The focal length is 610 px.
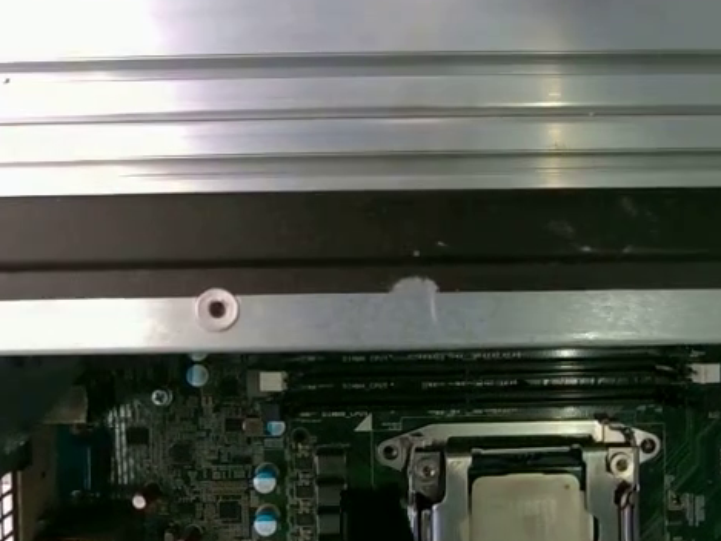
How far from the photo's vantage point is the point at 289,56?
0.243m

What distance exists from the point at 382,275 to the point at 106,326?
32 mm

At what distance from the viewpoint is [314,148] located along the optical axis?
24.9 cm

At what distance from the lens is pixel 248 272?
70 mm

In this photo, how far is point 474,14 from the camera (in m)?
0.247

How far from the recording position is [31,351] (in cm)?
6.9

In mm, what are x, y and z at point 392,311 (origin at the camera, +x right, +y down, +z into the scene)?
(4, 5, 71)

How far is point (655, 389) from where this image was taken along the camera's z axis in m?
0.221

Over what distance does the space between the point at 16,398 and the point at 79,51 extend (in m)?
0.159

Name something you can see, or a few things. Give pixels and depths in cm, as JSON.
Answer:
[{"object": "cpu", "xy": [531, 515], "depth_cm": 21.4}, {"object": "cover", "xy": [454, 494], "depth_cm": 21.3}]

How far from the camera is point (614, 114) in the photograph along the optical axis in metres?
0.256

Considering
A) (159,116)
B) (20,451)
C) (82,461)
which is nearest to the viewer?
(20,451)

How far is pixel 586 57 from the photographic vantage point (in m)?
0.250

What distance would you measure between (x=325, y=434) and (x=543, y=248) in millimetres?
163

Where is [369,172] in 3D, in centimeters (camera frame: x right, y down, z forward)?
(0.4, -4.0, 25.1)

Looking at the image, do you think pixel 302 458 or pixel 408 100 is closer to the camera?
pixel 302 458

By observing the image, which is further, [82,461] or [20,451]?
[82,461]

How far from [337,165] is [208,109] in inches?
2.23
